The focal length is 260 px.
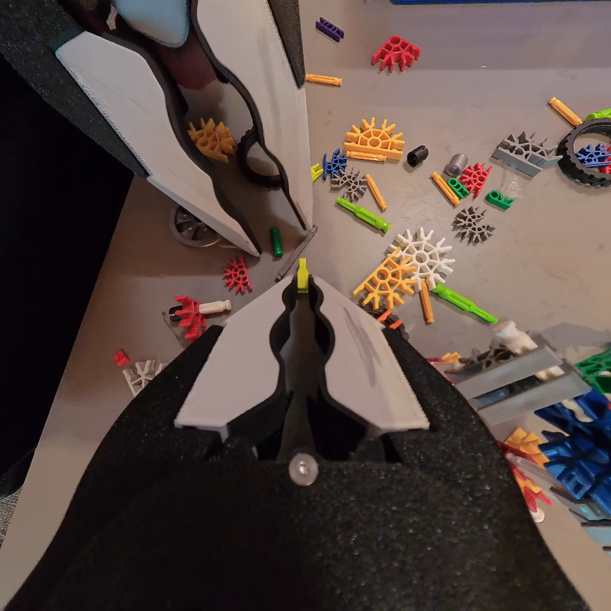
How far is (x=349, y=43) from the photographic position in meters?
0.19

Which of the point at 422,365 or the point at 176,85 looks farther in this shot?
the point at 176,85

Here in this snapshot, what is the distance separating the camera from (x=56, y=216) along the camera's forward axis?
14.1cm

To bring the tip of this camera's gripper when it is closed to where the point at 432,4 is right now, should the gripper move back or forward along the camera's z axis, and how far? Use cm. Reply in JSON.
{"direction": "forward", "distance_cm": 3.6}

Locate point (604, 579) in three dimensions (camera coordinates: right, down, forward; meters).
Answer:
(0.141, 0.129, 0.121)

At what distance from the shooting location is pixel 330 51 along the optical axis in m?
0.19

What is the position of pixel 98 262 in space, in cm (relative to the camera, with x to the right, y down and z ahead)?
(-13.2, -2.7, 16.3)

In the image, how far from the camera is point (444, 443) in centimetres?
6.0

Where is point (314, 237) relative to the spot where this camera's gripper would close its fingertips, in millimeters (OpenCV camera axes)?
(5, -28, 8)

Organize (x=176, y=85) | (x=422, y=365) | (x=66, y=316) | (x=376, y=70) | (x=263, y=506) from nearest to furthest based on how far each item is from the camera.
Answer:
1. (x=263, y=506)
2. (x=422, y=365)
3. (x=176, y=85)
4. (x=66, y=316)
5. (x=376, y=70)

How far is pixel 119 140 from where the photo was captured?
0.10 metres

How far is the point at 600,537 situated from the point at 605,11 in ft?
1.05

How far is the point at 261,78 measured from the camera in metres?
0.10

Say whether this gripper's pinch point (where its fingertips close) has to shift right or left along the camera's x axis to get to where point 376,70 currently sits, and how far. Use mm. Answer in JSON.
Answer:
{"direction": "right", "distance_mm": 50}

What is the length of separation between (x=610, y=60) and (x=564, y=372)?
0.25m

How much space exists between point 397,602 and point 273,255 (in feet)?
0.48

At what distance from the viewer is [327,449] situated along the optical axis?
5.40 inches

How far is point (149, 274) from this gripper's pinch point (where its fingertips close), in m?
0.10

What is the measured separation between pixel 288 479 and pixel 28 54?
0.474 feet

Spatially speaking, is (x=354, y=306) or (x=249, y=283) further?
(x=249, y=283)

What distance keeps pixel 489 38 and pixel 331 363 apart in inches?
10.26

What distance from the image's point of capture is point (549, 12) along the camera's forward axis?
18.2 cm

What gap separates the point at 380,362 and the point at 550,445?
6.3 cm

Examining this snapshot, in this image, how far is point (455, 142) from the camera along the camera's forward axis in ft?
0.55

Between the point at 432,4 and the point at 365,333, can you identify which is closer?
the point at 365,333

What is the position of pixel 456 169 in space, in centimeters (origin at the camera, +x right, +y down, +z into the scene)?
(9.3, -8.4, 15.8)

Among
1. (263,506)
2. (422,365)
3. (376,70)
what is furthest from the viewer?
(376,70)
